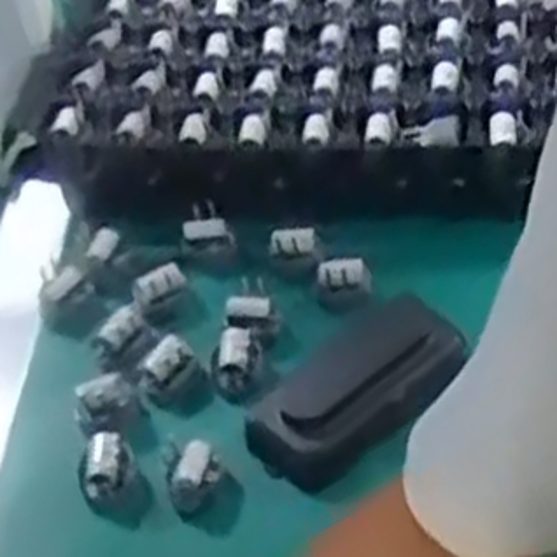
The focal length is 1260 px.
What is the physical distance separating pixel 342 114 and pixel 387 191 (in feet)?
0.153

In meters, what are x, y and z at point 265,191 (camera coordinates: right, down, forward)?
(-0.007, -0.046, 0.667)

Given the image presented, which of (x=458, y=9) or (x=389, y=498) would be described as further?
(x=458, y=9)

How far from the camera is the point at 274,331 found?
60.8cm

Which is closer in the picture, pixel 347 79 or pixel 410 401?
pixel 410 401

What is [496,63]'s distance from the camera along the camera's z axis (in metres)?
0.660

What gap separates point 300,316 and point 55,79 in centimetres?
19.5

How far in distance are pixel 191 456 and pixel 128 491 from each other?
0.032 m

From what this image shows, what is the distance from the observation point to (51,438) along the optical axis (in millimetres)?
594

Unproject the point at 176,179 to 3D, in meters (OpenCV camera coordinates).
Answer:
(-0.053, -0.052, 0.666)

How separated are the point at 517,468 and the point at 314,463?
179mm

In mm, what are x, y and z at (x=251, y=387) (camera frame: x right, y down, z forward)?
(-12, 51, 595)

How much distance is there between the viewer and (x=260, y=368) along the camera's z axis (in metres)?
0.600

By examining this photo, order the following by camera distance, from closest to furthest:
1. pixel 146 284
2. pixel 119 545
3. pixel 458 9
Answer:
pixel 119 545 < pixel 146 284 < pixel 458 9

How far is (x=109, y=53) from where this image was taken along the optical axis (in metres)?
0.713

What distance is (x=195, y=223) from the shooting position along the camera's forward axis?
650 mm

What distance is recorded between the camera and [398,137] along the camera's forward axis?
0.632 meters

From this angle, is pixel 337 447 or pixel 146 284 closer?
pixel 337 447

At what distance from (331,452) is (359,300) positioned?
90mm

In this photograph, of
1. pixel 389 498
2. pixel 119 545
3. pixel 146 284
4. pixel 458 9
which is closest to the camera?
pixel 389 498

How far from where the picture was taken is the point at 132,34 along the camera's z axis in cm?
73.0

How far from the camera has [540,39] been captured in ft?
2.190

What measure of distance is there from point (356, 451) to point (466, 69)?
0.220 m
